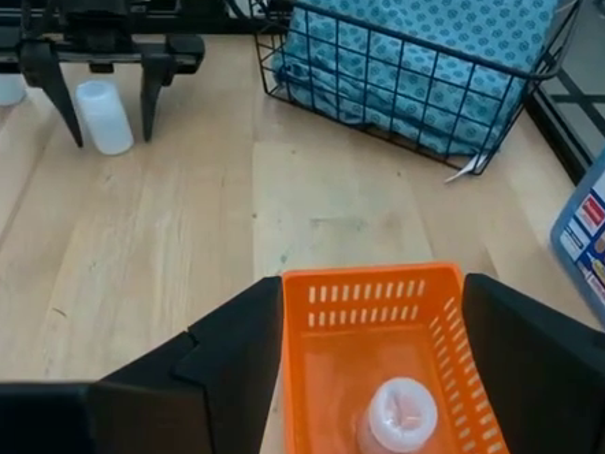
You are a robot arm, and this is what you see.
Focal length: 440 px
- Is there more horizontal room between the teal patterned cloth located at <478, 14> and the left edge of the photo than between it and the right edge?
= yes
- Which way should the teal patterned cloth located at <478, 14> be pushed to move it toward the nearest side edge of the photo, left or right?
= right
